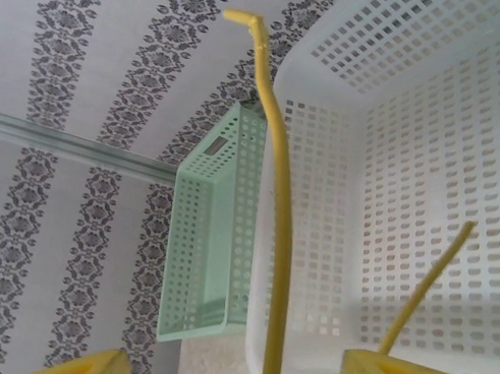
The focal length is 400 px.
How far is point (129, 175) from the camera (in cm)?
89.1
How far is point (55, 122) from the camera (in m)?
0.782
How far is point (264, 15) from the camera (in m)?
0.495
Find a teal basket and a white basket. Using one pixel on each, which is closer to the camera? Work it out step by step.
Teal basket: at (205, 297), depth ≈ 73.1 cm
White basket: at (418, 97), depth ≈ 39.1 cm
Comparison: 39.1 < 73.1
Closer to the camera: white basket
